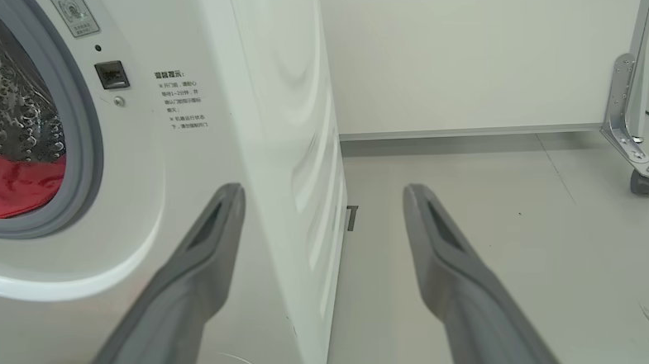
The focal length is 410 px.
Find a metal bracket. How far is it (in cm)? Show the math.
Pixel: (615, 127)
Opposite edges: (613, 72), (637, 172)
Size in pixels = √((637 − 613)² + (172 − 72)²) = 103 px
Physical size ≈ 20.4 cm
Depth = focal length × physical size ÷ size in pixels = 410 × 20.4 ÷ 103 = 81.2 cm
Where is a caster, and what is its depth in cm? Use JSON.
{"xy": [644, 185], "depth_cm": 72.7}
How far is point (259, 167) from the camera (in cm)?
33.1
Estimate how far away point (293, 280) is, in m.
0.41
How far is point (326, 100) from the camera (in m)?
0.64
